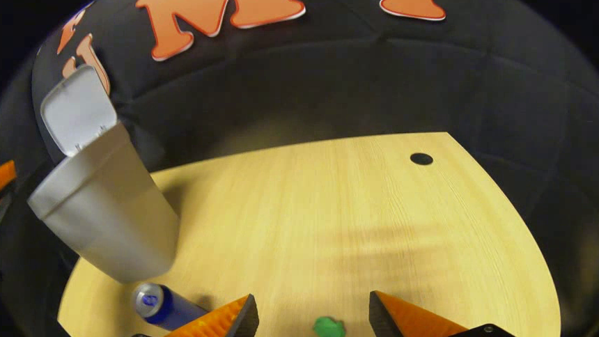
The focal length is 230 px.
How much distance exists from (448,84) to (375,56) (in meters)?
0.199

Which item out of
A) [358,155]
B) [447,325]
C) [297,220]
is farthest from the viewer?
[358,155]

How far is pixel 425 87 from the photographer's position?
1.534 ft

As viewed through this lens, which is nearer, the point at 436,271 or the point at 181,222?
the point at 436,271

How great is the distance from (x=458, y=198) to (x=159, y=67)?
70.9cm

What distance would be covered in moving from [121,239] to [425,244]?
0.423m

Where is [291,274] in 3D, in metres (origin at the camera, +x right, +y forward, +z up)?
(-0.010, 0.260, -0.150)

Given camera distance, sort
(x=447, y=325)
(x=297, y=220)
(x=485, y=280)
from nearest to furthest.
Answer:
(x=447, y=325)
(x=485, y=280)
(x=297, y=220)

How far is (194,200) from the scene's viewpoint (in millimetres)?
468

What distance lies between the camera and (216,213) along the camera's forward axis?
0.409 meters

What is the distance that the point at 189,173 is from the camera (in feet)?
1.973

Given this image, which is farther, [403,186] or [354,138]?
[354,138]

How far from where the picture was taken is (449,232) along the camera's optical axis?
263 millimetres

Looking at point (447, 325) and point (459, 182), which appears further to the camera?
point (459, 182)

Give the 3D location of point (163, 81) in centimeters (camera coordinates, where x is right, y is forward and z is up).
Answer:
(-33.4, 47.3, 27.5)

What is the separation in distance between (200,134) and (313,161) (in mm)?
324

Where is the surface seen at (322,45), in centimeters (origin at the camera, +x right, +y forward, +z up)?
(4.8, 43.0, 30.7)

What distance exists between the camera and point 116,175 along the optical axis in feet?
0.792

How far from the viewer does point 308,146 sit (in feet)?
1.873

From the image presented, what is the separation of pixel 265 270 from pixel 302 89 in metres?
0.432

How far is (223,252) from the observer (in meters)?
0.316

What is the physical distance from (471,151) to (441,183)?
35.5 cm

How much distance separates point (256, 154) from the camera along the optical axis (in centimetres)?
59.2
